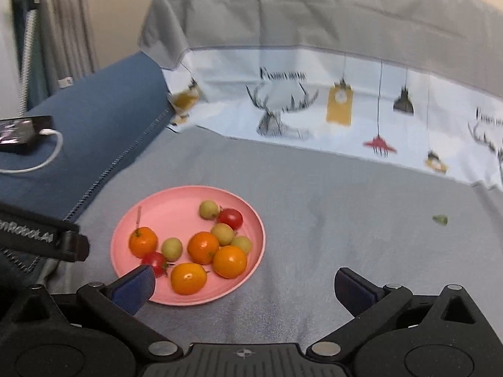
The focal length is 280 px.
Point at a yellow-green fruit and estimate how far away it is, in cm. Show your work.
Location: (172, 248)
Opposite edges: (165, 239), (179, 258)
Span in pixels = √((179 - 165)² + (258 - 239)²) = 24 px
Actual span ≈ 2.9 cm
Depth = focal length · actual span / span in pixels = 280 · 2.9 / 24 = 33.8 cm
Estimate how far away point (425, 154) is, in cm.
53.1
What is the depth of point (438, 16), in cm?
45.2
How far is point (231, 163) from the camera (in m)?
0.510
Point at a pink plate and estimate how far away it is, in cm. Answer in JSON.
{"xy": [170, 211], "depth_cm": 39.9}
